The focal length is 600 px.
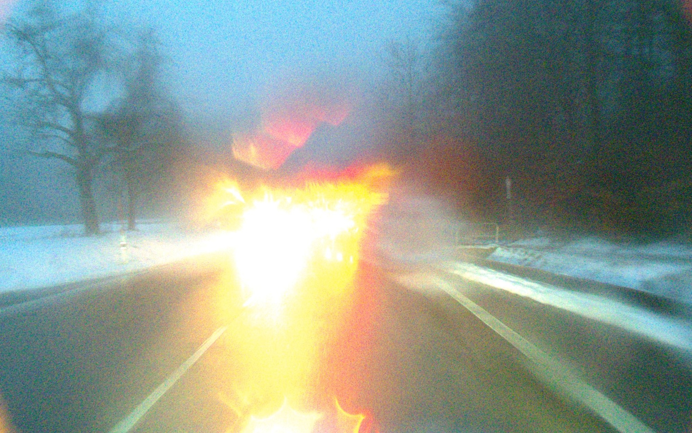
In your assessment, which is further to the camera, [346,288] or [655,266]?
[655,266]

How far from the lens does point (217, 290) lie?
13.0 meters

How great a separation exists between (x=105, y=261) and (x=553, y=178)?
17343 mm

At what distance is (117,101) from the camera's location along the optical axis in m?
26.5

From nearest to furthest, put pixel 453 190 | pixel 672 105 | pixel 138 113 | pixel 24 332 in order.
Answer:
1. pixel 24 332
2. pixel 672 105
3. pixel 138 113
4. pixel 453 190

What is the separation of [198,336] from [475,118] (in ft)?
70.3

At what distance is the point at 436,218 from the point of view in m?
35.7

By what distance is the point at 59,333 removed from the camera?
8170 mm

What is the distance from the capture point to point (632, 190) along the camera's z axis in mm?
19230

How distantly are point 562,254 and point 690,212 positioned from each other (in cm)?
417

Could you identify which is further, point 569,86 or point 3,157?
point 3,157

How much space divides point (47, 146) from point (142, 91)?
5.18m

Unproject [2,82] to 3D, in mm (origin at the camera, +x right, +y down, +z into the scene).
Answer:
(-14384, -5357, 25229)

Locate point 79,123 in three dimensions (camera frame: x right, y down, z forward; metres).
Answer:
(-11.43, -3.82, 25.84)

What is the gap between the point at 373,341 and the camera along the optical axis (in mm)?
7470

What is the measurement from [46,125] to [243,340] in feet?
70.9

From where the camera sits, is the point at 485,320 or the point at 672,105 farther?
the point at 672,105

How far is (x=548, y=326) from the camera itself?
8.57 meters

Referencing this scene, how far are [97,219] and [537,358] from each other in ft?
77.1

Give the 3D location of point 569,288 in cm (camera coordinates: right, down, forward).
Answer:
(440, 134, 1183)

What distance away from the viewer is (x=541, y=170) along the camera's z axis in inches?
906

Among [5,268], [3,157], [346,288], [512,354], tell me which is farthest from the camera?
[3,157]

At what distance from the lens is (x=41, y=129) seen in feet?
82.8
